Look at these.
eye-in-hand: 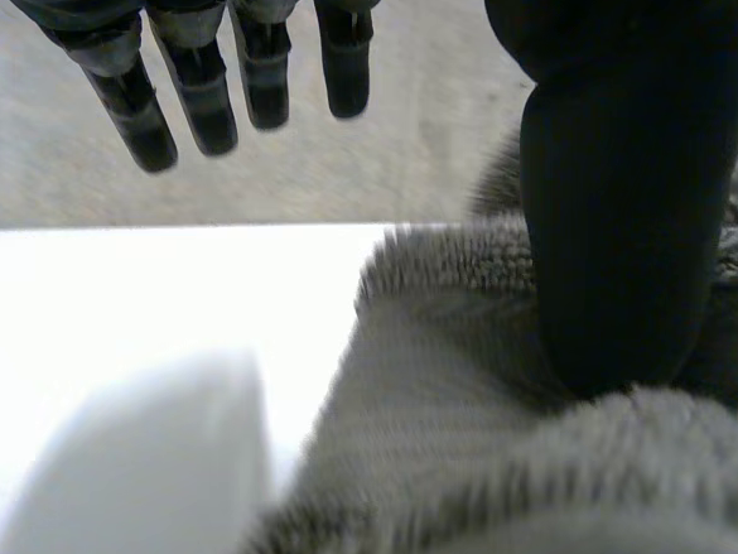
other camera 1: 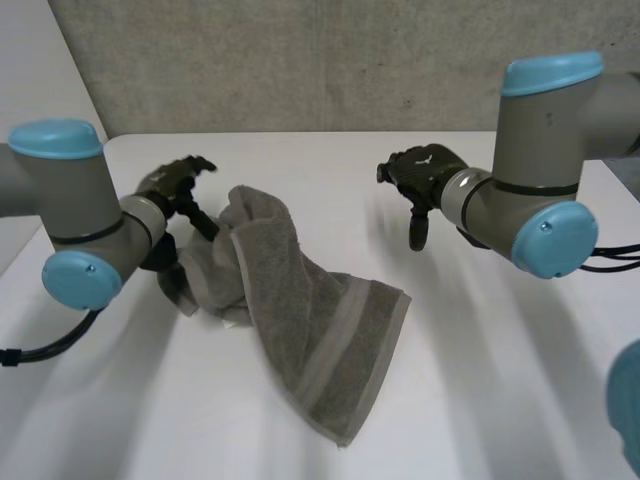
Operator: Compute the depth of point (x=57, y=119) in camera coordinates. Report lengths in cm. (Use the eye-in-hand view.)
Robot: 48.8 centimeters
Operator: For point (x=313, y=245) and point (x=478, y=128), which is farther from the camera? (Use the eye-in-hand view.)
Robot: Point (x=478, y=128)
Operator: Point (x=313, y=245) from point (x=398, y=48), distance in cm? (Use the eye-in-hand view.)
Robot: 24.0 centimeters
